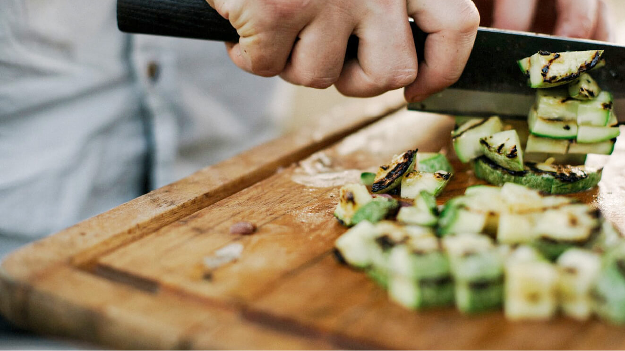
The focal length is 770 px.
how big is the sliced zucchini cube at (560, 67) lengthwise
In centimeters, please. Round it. 3 cm.
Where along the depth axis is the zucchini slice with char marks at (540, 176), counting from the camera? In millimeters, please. 312 mm.
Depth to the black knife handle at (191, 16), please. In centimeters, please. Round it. 32 cm.
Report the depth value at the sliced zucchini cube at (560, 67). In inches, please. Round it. 12 in.
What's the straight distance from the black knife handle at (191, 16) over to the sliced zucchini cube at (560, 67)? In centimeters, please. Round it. 15 cm.
